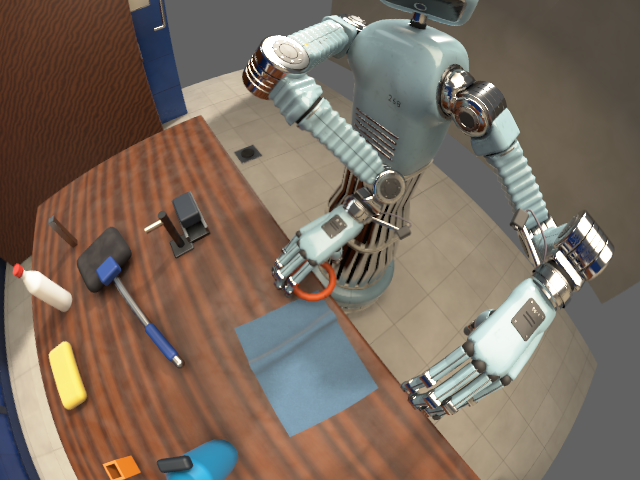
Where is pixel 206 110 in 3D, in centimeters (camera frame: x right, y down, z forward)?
(-119.3, -136.1, 233.6)

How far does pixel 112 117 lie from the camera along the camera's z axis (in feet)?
4.002

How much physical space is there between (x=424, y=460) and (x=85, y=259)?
0.908 m

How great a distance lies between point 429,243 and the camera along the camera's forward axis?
1.660 metres

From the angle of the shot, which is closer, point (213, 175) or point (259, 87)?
point (259, 87)

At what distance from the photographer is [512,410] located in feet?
3.482

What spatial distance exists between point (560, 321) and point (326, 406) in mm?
2159

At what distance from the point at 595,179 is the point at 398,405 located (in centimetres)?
244.7

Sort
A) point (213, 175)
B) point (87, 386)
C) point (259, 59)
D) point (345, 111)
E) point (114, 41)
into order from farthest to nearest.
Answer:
point (345, 111)
point (114, 41)
point (213, 175)
point (87, 386)
point (259, 59)

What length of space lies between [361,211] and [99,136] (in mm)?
1882

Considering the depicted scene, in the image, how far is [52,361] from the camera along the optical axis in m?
0.340

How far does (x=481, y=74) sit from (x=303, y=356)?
2.666 m

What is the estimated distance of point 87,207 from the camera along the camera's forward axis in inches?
24.39

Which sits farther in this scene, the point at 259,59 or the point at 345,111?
the point at 345,111

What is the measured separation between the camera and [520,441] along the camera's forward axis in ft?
3.077

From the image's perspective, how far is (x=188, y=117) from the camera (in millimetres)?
2262

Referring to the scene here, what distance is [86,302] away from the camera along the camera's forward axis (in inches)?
18.46

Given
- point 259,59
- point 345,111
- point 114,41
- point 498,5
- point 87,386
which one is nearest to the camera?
point 259,59

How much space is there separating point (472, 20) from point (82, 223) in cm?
300.9

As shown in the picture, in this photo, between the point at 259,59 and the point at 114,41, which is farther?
the point at 114,41

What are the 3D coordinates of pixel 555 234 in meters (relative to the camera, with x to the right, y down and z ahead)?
(0.369, -0.009, 0.292)

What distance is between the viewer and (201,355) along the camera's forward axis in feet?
1.501

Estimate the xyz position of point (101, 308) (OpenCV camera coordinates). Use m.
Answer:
(-0.539, 0.169, 0.470)
